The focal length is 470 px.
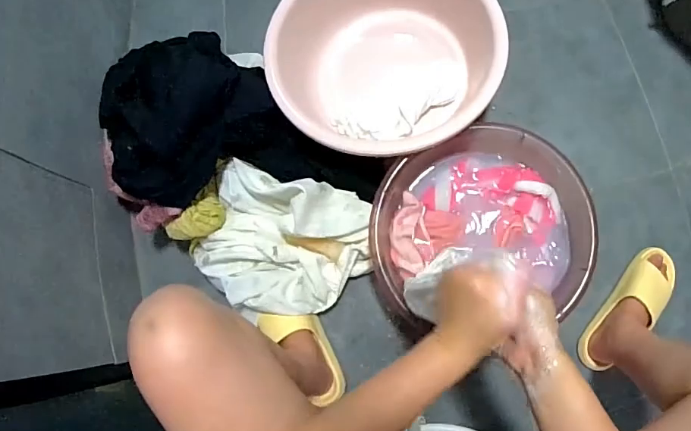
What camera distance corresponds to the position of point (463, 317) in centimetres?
38.5

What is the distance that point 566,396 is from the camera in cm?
36.1

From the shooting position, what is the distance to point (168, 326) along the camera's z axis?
356mm

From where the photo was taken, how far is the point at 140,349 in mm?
357

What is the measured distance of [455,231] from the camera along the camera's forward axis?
2.382ft

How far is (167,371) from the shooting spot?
35.6 cm

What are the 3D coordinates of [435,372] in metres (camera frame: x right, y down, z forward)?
(0.071, 0.132, 0.373)

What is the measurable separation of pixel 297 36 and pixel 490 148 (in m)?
0.379

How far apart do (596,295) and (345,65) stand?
599mm

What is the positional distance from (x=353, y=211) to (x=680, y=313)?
2.204 feet

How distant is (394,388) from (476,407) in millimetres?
475

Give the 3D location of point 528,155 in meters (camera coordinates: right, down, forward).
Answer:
(0.293, -0.097, 0.710)

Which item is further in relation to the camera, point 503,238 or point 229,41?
point 229,41

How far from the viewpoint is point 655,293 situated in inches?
26.17

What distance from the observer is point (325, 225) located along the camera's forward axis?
732 millimetres

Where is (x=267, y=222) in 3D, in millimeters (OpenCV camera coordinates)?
(-128, 11, 754)

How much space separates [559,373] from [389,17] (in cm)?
65.4

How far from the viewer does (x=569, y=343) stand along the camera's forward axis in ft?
2.333

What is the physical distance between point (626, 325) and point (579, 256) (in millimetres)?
140
